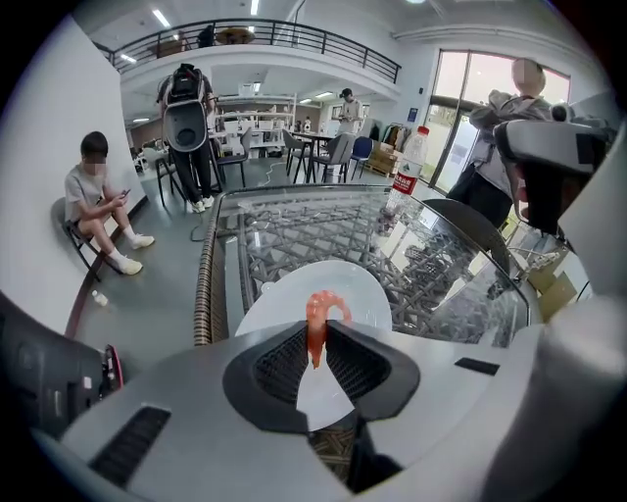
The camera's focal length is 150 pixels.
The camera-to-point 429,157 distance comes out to three hundred thirteen centimetres.
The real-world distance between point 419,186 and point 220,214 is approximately four hundred fifty-five centimetres.
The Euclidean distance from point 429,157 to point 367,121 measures two hundred thirty-nine centimetres.
